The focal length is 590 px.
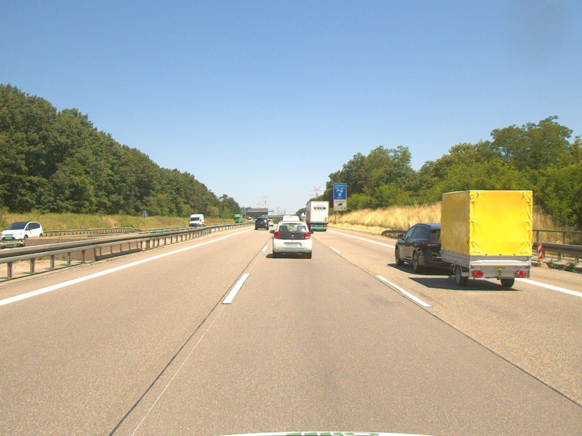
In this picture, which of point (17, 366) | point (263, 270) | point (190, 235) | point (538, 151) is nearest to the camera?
point (17, 366)

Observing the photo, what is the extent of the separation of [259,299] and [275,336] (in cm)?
368

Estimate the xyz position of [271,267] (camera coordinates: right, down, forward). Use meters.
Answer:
(-0.63, 1.52, 19.11)

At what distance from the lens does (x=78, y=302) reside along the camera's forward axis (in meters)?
10.8

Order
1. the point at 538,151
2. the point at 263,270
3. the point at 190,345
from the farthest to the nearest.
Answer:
the point at 538,151
the point at 263,270
the point at 190,345

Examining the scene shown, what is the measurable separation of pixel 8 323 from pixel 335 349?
4857 millimetres

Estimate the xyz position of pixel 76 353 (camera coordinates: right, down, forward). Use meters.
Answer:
(-2.44, 1.47, 6.74)

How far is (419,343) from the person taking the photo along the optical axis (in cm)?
745

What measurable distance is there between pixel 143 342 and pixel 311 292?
223 inches

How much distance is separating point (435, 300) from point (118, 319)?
610 centimetres

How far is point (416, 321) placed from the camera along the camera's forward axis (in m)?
9.05

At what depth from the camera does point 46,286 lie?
13.3 metres

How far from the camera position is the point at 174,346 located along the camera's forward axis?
7157 mm

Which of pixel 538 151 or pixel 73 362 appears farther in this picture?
pixel 538 151

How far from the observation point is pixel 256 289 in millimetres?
13010

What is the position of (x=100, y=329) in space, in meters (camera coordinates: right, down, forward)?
(-2.62, 1.47, 8.15)

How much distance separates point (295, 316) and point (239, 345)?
2.37 meters

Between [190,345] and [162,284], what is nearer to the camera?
[190,345]

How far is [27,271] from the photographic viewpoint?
1695 centimetres

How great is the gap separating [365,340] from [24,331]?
15.0 feet

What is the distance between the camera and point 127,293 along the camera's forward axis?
12.2m

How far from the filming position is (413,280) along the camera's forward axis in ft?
50.3

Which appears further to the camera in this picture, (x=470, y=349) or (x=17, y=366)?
(x=470, y=349)
